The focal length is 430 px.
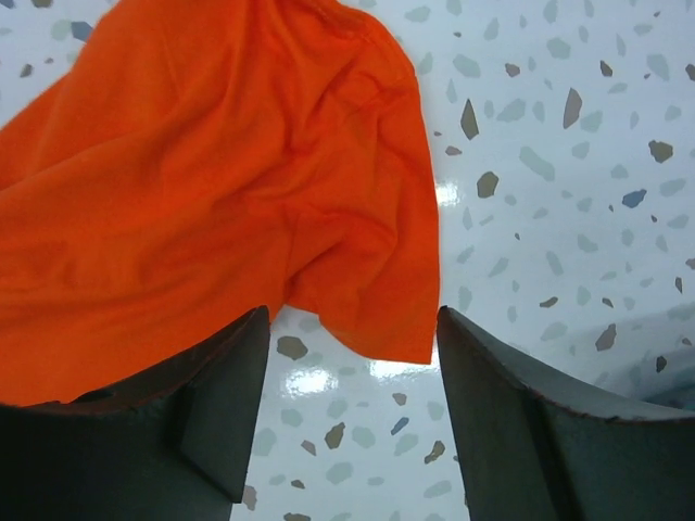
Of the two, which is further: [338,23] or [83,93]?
[338,23]

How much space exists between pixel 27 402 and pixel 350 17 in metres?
0.308

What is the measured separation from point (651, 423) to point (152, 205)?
26.9 cm

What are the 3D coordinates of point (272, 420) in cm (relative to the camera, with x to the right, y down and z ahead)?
(-5.8, 10.6, 29.4)

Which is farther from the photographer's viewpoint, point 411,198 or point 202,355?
point 411,198

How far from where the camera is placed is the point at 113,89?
0.244 metres

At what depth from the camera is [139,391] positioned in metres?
0.077

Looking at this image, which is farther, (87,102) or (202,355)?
(87,102)

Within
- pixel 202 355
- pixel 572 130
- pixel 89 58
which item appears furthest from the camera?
pixel 572 130

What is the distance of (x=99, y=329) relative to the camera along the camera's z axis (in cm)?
24.9

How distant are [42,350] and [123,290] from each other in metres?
0.058

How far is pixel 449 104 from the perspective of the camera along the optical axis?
0.940 feet

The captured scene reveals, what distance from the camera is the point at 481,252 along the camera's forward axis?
0.297 metres

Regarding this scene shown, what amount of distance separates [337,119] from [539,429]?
0.235 metres

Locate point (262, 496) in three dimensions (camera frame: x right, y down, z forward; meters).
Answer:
(-0.066, 0.161, 0.298)

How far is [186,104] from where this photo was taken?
0.246 meters

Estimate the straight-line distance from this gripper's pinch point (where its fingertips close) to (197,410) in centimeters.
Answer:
7.3

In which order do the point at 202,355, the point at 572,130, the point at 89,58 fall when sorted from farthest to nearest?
the point at 572,130, the point at 89,58, the point at 202,355

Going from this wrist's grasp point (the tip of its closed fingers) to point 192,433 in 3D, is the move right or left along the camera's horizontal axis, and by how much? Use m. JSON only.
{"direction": "left", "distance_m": 0.030}

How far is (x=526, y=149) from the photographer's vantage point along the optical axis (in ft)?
0.965

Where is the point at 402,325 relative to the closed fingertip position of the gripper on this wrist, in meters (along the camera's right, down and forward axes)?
(0.032, 0.020, 0.135)

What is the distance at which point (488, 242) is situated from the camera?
0.975ft

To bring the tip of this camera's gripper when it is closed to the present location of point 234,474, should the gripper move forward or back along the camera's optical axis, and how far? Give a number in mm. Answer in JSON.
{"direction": "back", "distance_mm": 41}

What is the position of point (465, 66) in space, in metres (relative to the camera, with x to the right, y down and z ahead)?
(0.073, -0.135, 0.285)

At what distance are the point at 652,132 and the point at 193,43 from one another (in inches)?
12.37

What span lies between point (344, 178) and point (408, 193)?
4.4 centimetres

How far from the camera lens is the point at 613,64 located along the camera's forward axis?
0.295 meters
